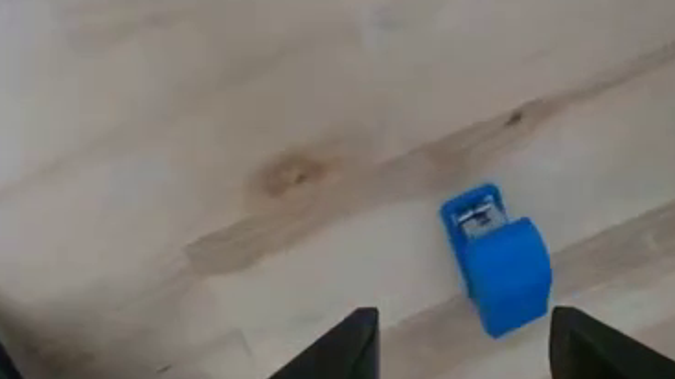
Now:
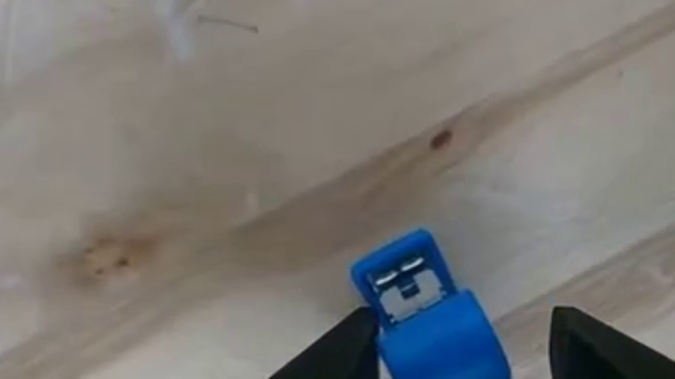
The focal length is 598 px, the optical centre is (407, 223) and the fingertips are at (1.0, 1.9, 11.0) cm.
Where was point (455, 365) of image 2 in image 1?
[511, 278]
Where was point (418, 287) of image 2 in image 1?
[489, 219]
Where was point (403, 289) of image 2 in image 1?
[479, 220]
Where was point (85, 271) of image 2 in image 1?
[277, 182]
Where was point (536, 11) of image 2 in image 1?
[587, 38]
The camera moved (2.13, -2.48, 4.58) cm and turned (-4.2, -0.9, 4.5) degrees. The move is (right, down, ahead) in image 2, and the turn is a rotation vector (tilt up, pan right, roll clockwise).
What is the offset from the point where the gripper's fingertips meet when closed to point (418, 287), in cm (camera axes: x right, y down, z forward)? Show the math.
In image 1: (489, 219)
Lens distortion: small
With the camera's turn undone = (489, 219) rotated by (4.2, 0.9, -4.5) degrees = (497, 168)
Parallax in y = 168 − 287 = -119 px
Pixels from centre = 168 − 223 = -55 px
Depth = (focal length × move down − pixels from centre × move ahead) / parallax = (598 × (-2.48) − (-55) × 4.58) / (-119) = (-1483.04 − (-251.9)) / (-119) = -1231.14 / (-119) = 10.3 cm
Right of the camera = (x − centre x) × depth / focal length = (418 − 407) × 10.3 / 598 = 0.2 cm
Down from the camera = (y − centre y) × depth / focal length = (287 − 223) × 10.3 / 598 = 1.1 cm
Offset = (right, down, depth) − fingertips = (0.2, 1.1, 10.3) − (1.0, 1.9, 11.0) = (-0.8, -0.8, -0.7) cm
If I closed now, would that point be between the fingertips? yes
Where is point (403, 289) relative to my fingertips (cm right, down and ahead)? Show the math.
In image 1: (479, 220)
Lens distortion: small
With the camera's turn undone = (479, 220) rotated by (4.2, 0.9, -4.5) degrees = (487, 170)
Parallax in y = 170 − 289 = -119 px
Pixels from centre = 170 − 223 = -53 px
Depth = (focal length × move down − pixels from centre × move ahead) / parallax = (598 × (-2.48) − (-53) × 4.58) / (-119) = (-1483.04 − (-242.74)) / (-119) = -1240.3 / (-119) = 10.4 cm
Right of the camera = (x − centre x) × depth / focal length = (403 − 407) × 10.4 / 598 = -0.1 cm
Down from the camera = (y − centre y) × depth / focal length = (289 − 223) × 10.4 / 598 = 1.1 cm
Offset = (right, down, depth) − fingertips = (-0.1, 1.1, 10.4) − (1.0, 1.9, 11.0) = (-1.1, -0.8, -0.6) cm
If I closed now, would that point be between the fingertips? yes
